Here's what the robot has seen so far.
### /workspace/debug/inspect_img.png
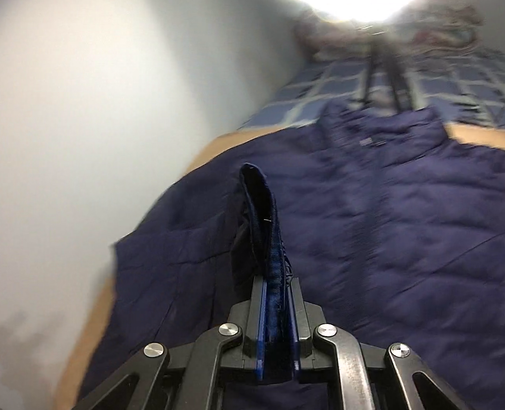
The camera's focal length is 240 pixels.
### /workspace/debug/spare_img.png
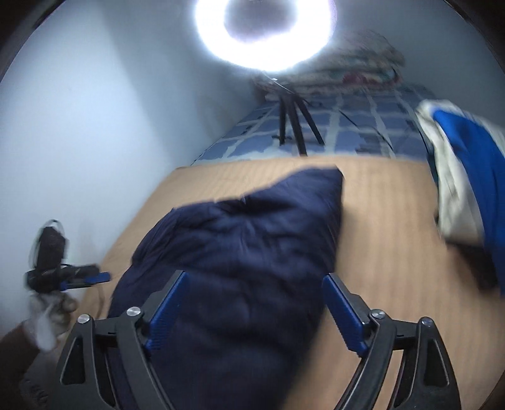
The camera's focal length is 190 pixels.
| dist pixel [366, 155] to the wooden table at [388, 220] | 19.7 cm |
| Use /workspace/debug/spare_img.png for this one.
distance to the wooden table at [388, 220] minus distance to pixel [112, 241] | -24.0 cm |
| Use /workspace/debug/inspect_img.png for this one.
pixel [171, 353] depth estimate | 6.9 cm |
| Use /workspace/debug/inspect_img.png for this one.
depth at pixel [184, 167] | 50.9 cm |
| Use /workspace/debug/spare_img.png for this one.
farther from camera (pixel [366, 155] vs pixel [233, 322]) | pixel [366, 155] |
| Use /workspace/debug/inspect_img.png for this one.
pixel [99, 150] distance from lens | 35.5 cm |
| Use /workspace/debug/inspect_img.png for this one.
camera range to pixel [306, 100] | 56.8 cm |
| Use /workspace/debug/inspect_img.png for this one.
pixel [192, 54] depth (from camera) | 47.2 cm |
